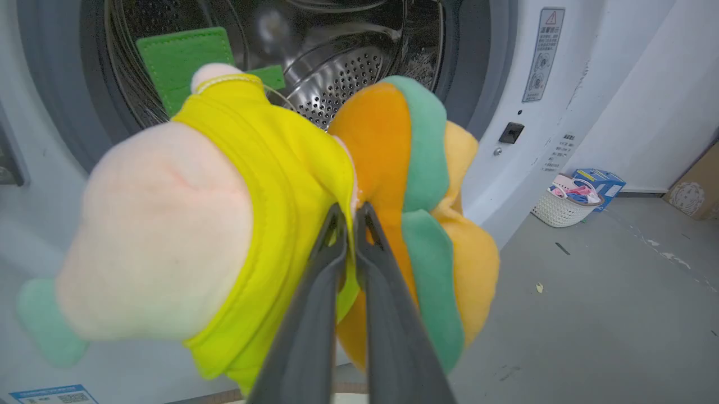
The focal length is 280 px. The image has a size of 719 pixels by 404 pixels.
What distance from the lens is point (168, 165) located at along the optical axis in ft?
0.28

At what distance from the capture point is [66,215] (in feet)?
0.64

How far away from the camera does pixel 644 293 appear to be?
3.027 feet

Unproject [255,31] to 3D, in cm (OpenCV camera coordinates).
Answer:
(-17.3, -28.7, 47.9)

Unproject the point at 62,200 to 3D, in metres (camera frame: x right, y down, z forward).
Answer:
(-0.207, 0.004, 0.188)

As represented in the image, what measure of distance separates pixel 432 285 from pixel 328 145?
65 millimetres

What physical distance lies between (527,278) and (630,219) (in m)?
1.16

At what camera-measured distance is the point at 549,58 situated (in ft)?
0.81

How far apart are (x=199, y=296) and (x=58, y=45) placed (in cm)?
16.7

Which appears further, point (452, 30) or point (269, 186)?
point (452, 30)

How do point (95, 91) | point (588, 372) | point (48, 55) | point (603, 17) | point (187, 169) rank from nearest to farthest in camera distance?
1. point (187, 169)
2. point (48, 55)
3. point (95, 91)
4. point (603, 17)
5. point (588, 372)

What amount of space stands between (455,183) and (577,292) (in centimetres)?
105.4

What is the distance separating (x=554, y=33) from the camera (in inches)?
9.07

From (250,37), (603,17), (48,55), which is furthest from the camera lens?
(250,37)

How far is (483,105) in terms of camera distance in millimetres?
250

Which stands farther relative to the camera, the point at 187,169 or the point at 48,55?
the point at 48,55

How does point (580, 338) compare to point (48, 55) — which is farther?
point (580, 338)

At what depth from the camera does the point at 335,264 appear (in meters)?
0.08

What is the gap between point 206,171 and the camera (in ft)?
0.29

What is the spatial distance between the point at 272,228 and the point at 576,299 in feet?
3.54

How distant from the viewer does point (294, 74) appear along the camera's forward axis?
0.55 metres

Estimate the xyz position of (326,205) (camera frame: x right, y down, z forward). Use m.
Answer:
(-0.011, 0.004, 0.104)

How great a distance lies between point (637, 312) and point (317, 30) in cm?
124.9
